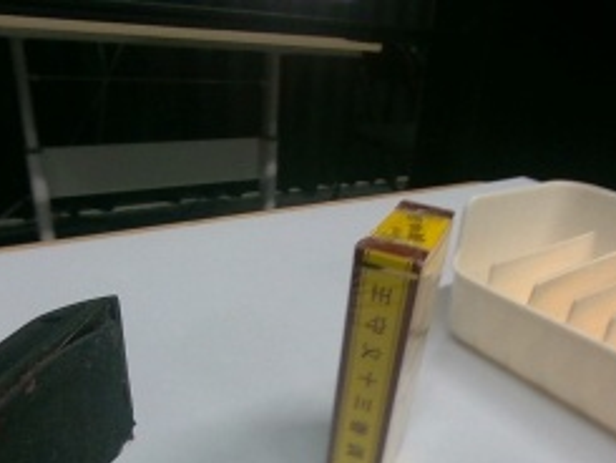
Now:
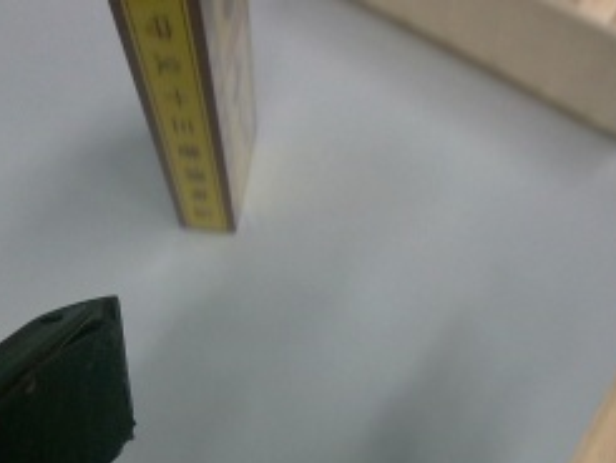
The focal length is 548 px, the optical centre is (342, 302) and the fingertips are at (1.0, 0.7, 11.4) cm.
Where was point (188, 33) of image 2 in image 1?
[395, 334]
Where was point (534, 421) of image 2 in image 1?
out of view
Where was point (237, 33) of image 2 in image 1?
[417, 355]
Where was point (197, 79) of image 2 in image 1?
[389, 368]
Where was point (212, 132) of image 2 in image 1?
[384, 416]
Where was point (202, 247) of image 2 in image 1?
out of view
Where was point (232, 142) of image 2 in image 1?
[391, 434]
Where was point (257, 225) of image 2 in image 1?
out of view
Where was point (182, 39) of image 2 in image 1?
[389, 337]
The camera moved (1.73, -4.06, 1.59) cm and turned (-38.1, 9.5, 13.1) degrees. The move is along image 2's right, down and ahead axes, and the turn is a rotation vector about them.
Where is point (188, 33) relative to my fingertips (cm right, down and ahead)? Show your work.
Same point in image 1: (395, 334)
Lens distortion: small
With the camera's turn undone = (395, 334) rotated by (38.1, -9.5, -13.1) degrees = (260, -80)
Parallax in y = -80 - 33 = -113 px
Pixels from centre = -80 - 302 = -382 px
Depth = (focal length × move down - pixels from centre × move ahead) / parallax = (548 × (-4.06) - (-382) × 1.59) / (-113) = (-2224.88 - (-607.38)) / (-113) = -1617.5 / (-113) = 14.3 cm
Right of the camera = (x - centre x) × depth / focal length = (188 - 342) × 14.3 / 548 = -4.0 cm
Down from the camera = (y - centre y) × depth / focal length = (33 - 302) × 14.3 / 548 = -7.0 cm
Offset = (right, down, depth) - fingertips = (-4.0, -7.0, 14.3) - (1.0, 0.7, 11.4) = (-5.0, -7.7, 2.9) cm
If I closed now, would that point be between the fingertips? no
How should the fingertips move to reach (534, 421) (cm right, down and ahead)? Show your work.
Same point in image 1: out of view, so can't triangulate
Depth ≈ 19.7 cm
Right of the camera = (x - centre x) × depth / focal length = (534 - 342) × 19.7 / 548 = 6.9 cm
Down from the camera = (y - centre y) × depth / focal length = (421 - 302) × 19.7 / 548 = 4.3 cm
Offset = (right, down, depth) - fingertips = (6.9, 4.3, 19.7) - (1.0, 0.7, 11.4) = (5.9, 3.6, 8.3) cm
If I closed now, would that point be between the fingertips? no
